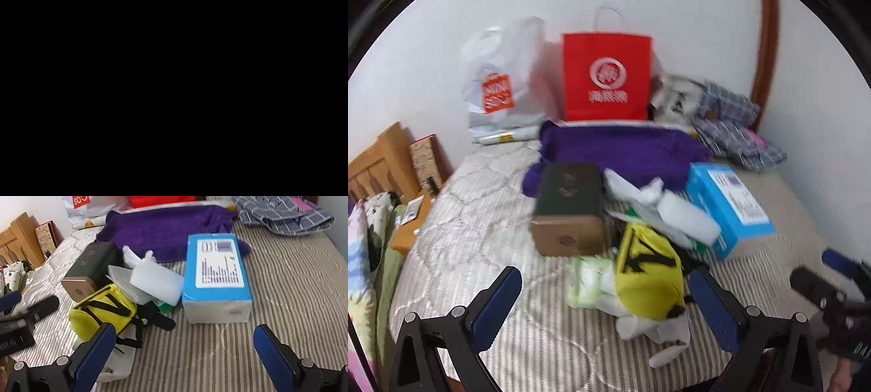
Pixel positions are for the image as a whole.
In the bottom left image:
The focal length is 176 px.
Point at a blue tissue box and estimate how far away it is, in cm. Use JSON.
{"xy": [217, 276], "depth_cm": 23.9}
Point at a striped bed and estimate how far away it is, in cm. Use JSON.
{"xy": [309, 282], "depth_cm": 28.4}
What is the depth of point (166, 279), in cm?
26.8
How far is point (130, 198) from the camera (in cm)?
61.5
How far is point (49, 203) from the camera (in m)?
0.664
